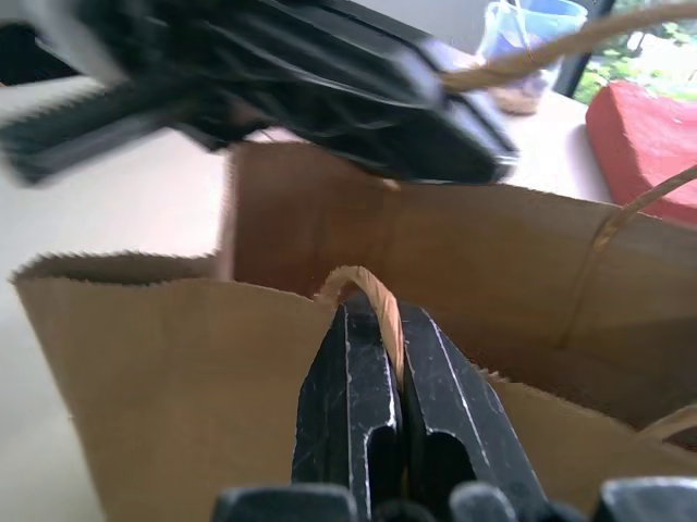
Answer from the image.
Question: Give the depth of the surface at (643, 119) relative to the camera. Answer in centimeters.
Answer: around 41.7 centimeters

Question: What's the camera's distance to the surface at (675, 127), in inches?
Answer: around 16.2 inches

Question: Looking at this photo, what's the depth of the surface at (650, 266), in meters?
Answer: around 0.166 meters

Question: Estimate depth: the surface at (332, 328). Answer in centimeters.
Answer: around 7.6 centimeters

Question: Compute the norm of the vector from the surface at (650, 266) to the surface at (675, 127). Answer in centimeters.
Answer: around 34.2 centimeters

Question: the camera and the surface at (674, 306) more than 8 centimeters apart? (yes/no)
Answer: yes

